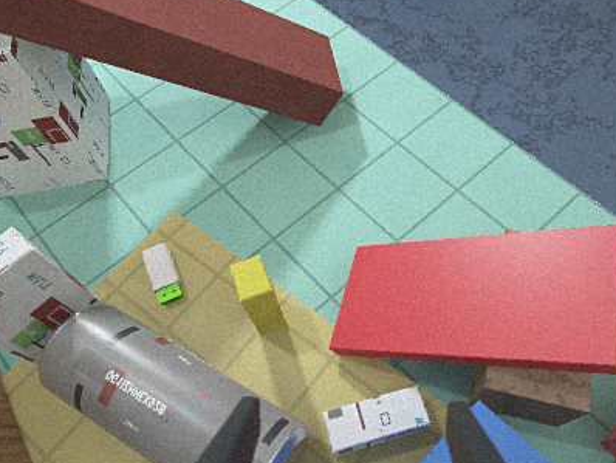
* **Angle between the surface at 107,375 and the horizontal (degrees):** 8
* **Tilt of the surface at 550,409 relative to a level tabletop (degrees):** 88
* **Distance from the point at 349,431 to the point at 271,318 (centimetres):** 7
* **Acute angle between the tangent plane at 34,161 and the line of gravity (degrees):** 0
